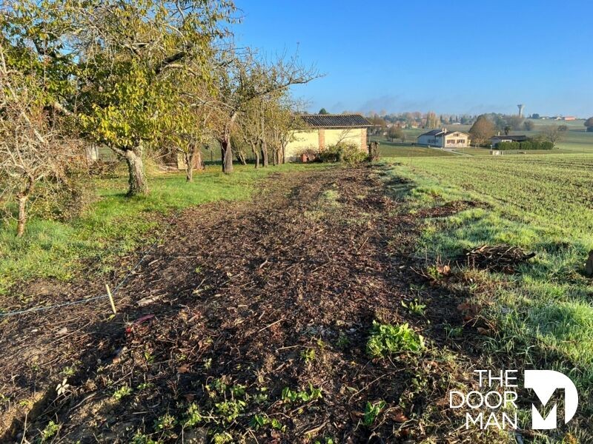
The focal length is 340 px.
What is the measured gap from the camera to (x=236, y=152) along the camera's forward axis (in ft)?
95.5

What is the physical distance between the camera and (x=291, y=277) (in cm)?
427

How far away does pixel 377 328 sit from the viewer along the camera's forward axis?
114 inches

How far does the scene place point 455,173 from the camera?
1892 cm

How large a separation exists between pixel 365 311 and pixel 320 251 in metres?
1.98

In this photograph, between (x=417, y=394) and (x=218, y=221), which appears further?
(x=218, y=221)

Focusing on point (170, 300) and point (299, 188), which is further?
point (299, 188)

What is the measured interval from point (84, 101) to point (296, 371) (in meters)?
9.03

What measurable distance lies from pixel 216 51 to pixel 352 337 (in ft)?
33.7

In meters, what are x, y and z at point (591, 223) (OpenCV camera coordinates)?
(5.77, 0.02, 6.63)

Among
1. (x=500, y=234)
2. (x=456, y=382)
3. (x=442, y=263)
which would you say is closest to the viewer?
(x=456, y=382)

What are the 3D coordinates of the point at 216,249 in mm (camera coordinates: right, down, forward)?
(-1408, 473, 5941)

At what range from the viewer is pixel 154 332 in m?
3.25

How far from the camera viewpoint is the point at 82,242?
647 cm

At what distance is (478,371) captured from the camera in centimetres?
237

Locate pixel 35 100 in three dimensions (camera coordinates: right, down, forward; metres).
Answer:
(-5.29, -2.47, 6.88)

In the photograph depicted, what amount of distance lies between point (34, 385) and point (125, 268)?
2729mm

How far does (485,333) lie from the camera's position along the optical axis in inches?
109

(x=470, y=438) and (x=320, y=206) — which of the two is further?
(x=320, y=206)

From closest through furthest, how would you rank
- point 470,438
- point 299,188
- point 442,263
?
point 470,438
point 442,263
point 299,188

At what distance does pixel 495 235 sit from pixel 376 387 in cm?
389

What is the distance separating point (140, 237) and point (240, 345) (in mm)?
4928

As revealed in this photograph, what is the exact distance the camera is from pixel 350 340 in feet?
9.34
